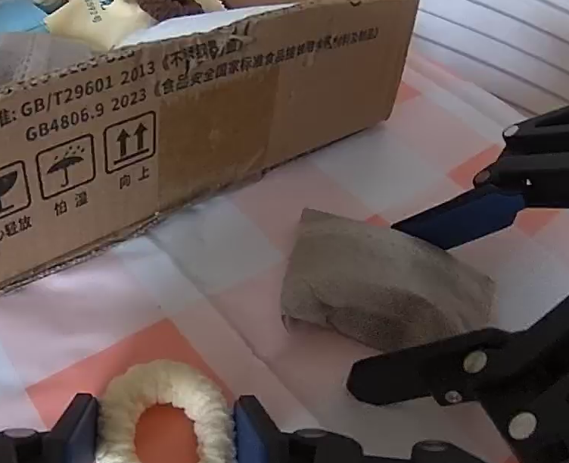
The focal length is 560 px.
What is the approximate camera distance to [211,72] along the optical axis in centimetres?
19.2

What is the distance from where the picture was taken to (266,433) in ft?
0.373

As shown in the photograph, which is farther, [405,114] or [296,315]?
[405,114]

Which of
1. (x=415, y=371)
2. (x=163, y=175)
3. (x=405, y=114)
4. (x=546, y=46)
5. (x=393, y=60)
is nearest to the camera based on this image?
(x=415, y=371)

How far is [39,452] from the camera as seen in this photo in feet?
0.309

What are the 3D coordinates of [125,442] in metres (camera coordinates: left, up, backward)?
(0.040, -0.055, -0.137)

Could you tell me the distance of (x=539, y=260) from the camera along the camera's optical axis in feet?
0.818

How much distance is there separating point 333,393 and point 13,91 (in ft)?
0.445

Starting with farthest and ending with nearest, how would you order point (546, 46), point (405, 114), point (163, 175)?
point (546, 46), point (405, 114), point (163, 175)

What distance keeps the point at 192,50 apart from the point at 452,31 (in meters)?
0.354

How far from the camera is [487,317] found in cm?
20.4

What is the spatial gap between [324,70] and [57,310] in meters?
0.147

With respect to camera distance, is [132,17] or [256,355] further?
[132,17]

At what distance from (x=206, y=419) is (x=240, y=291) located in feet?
0.219

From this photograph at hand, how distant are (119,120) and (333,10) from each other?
10.1 centimetres

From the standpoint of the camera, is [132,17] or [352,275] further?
[132,17]

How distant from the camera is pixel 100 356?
0.571 ft

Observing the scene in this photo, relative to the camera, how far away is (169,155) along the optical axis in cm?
20.3

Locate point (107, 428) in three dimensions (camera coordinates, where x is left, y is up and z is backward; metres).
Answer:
(0.046, -0.052, -0.138)

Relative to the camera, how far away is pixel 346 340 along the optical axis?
198 millimetres

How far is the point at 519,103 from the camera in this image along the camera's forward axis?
473mm

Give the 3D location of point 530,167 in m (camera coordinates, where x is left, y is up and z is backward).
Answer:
(-0.091, 0.024, -0.192)

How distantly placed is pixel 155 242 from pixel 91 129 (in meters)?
0.060
